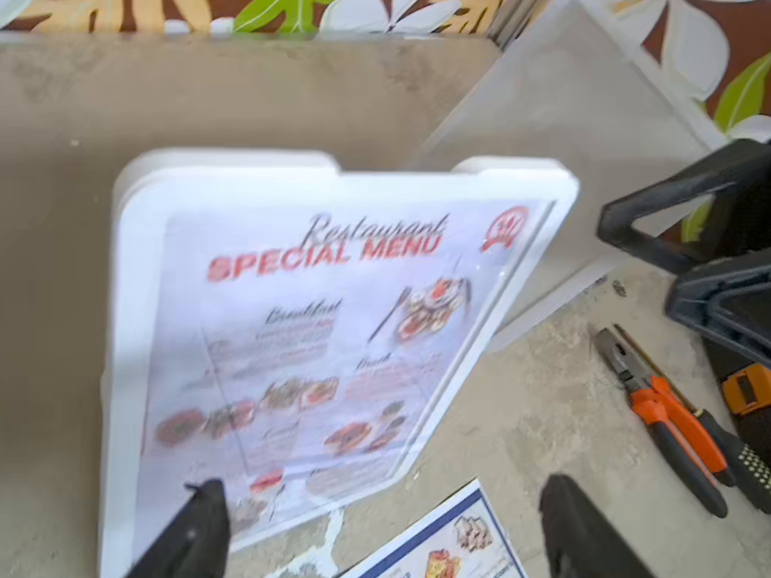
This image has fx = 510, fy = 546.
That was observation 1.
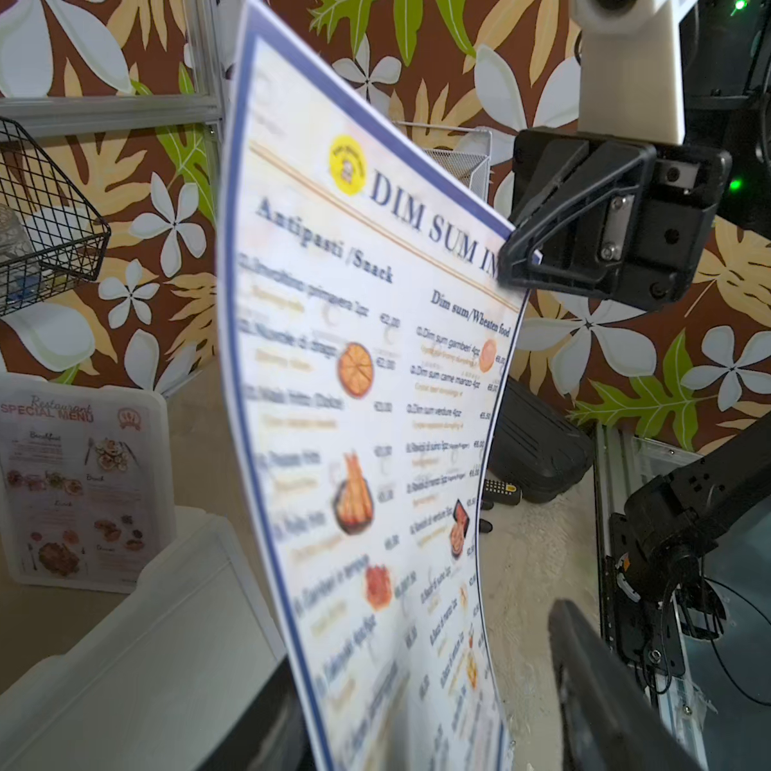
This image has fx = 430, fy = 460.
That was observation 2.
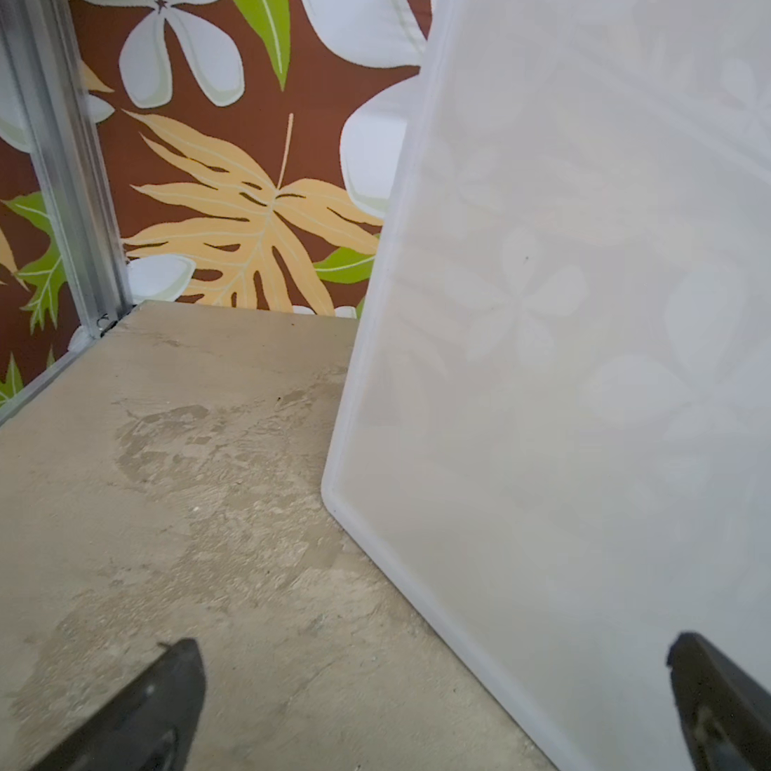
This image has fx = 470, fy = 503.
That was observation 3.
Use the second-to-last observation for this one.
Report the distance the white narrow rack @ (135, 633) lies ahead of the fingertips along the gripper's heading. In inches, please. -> about 4.3 inches
